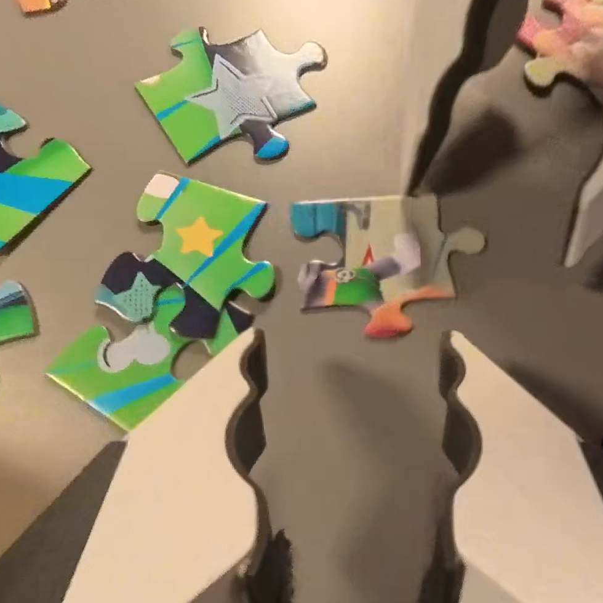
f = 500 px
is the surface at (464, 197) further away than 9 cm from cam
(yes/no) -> yes
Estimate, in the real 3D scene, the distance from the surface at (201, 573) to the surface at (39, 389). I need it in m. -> 0.134 m
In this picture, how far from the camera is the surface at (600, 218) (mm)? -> 153 mm
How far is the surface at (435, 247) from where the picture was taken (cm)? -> 19.2 cm
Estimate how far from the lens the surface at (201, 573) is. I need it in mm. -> 65 mm
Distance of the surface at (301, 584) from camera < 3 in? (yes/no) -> no
